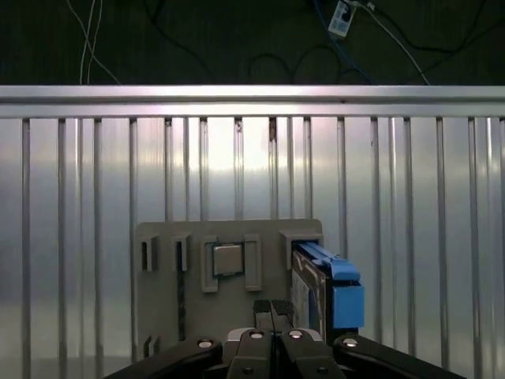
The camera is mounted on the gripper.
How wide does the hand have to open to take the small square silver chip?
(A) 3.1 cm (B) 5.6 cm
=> (A) 3.1 cm
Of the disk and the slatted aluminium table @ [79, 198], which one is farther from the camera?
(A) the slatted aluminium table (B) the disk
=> (A) the slatted aluminium table
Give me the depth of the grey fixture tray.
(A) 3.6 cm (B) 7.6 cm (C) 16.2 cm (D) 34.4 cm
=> (D) 34.4 cm
